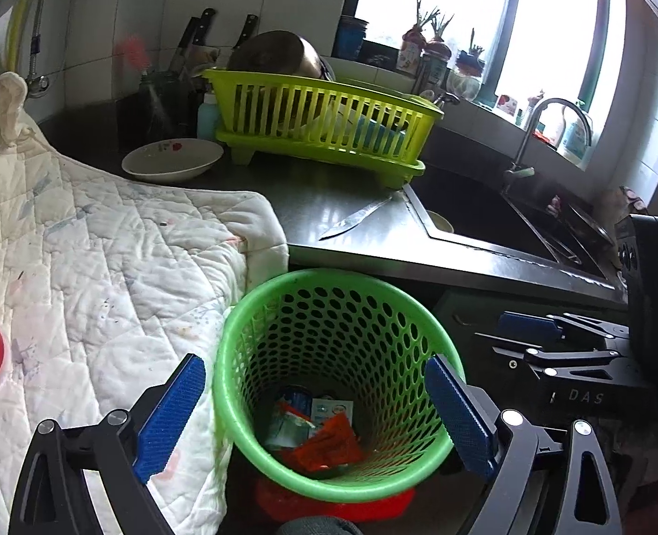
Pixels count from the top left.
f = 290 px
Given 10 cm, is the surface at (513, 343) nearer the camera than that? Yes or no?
no
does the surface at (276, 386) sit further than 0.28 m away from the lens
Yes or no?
yes
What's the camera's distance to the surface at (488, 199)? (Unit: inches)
31.5 in.
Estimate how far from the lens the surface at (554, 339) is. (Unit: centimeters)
Depth: 17.0 cm.
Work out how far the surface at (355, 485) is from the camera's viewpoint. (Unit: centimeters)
About 20.1 cm from the camera.
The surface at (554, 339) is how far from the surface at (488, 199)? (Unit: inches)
My estimate is 30.0 in.
